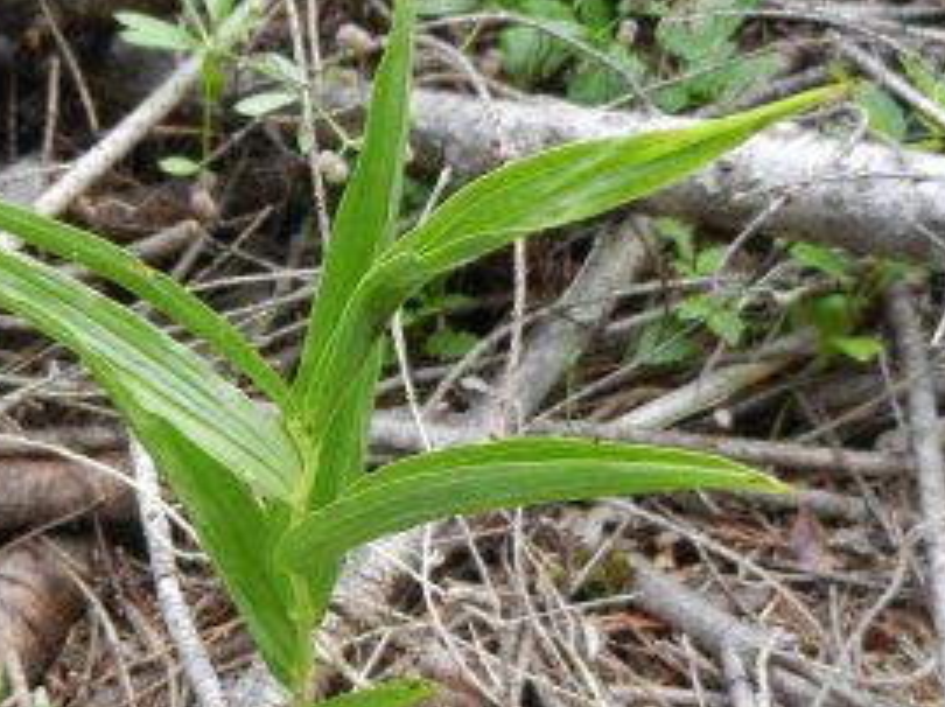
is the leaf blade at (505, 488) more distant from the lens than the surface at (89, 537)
no

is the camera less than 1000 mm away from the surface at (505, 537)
yes

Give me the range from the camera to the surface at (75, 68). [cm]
I'd estimate 62.3 cm.

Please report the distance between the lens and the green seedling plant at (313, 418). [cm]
About 42.0 cm.

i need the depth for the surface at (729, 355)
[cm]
55.3 cm from the camera.

